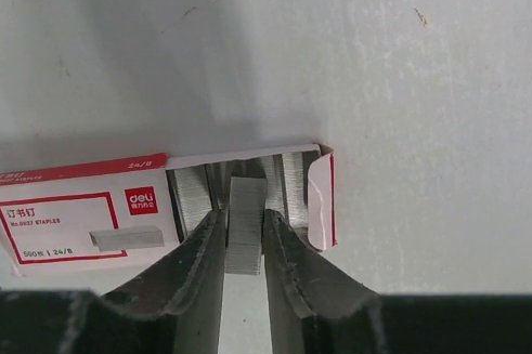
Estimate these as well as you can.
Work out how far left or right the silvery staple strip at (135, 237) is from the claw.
Left: 0.038 m.
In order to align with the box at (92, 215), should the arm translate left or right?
Left.
